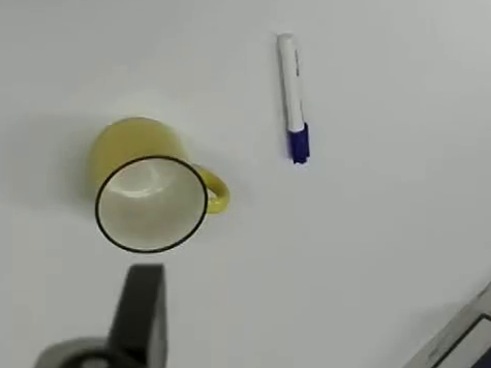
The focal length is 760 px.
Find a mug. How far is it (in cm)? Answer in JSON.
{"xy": [156, 192], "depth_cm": 71.9}
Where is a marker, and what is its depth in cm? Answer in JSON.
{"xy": [298, 130], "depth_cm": 72.7}
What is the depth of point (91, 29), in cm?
63.3
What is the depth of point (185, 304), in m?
0.826
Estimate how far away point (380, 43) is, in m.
0.713
